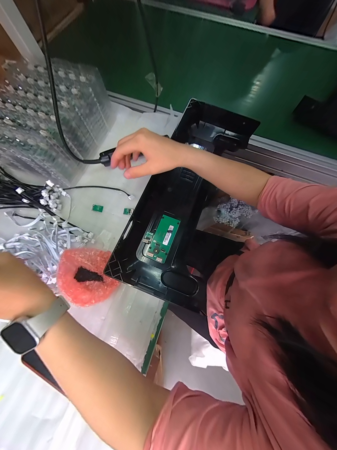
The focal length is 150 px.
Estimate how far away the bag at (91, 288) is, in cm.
30.3
